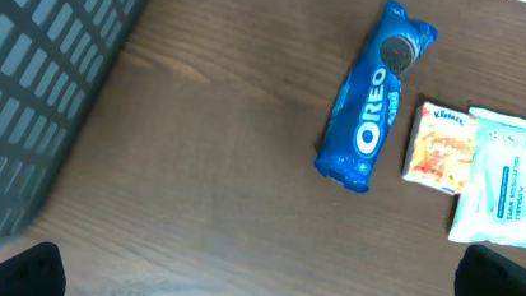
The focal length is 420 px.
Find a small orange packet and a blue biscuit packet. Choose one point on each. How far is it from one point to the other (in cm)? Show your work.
Small orange packet: pixel (442, 137), depth ≈ 36.9 cm
Blue biscuit packet: pixel (366, 106), depth ≈ 38.1 cm
Gap across the image ≈ 7.1 cm
Depth gap = 38.1 - 36.9 = 1.2 cm
Straight-line distance = sqrt(gap across the image^2 + depth gap^2) = sqrt(7.1^2 + 1.2^2) = 7.2 cm
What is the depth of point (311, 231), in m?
0.381
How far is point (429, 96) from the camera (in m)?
0.415
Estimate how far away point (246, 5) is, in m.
0.441
